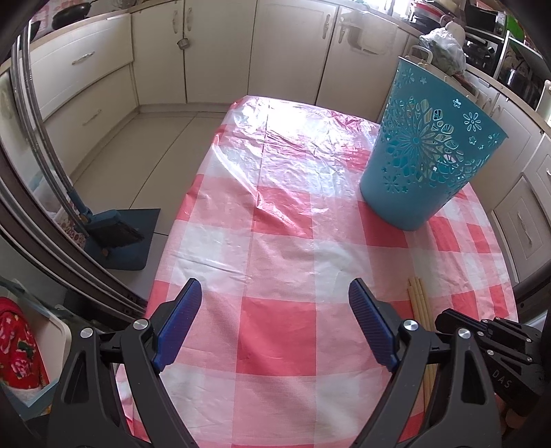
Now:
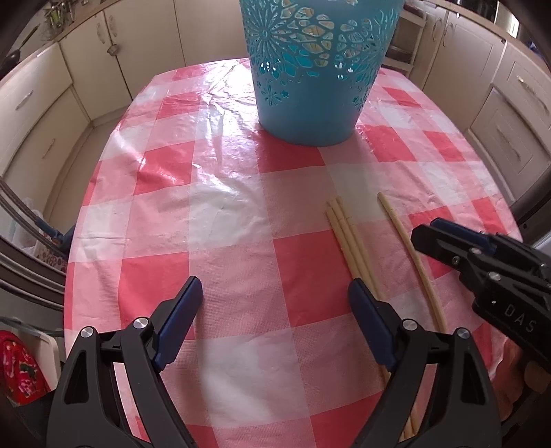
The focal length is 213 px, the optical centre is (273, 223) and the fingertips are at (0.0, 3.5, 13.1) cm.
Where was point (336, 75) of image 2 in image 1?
[444, 190]
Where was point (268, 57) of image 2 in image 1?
[408, 158]
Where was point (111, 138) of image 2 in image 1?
[211, 152]
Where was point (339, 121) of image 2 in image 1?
[425, 216]
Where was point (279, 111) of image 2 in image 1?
[392, 197]
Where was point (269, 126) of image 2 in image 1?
[373, 202]
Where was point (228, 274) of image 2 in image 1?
[346, 325]
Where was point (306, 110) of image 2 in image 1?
[412, 205]
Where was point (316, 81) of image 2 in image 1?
[430, 190]
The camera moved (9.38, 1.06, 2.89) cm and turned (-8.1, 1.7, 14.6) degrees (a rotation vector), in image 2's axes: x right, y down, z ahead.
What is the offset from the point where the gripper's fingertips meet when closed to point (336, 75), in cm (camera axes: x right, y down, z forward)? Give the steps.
Same point in image 1: (444, 190)
Lens distortion: too large to triangulate
Estimated depth ≈ 11.2 cm
Right of the camera ≈ 4.2 cm
Down from the camera ≈ -9.9 cm
From the fingertips = (right, down, depth) − fingertips = (4.2, -9.9, 11.2) − (0.0, 3.5, 13.1) = (4.2, -13.4, -1.9) cm
Would closing now pinch that exact spot? no
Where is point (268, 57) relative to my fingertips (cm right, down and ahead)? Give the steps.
Same point in image 1: (408, 158)
Lens distortion: too large to triangulate
Estimated depth ≈ 11.4 cm
Right of the camera ≈ -0.4 cm
Down from the camera ≈ -11.5 cm
From the fingertips = (right, down, depth) − fingertips = (-0.4, -11.5, 11.4) − (0.0, 3.5, 13.1) = (-0.4, -15.0, -1.7) cm
Would closing now pinch that exact spot? no
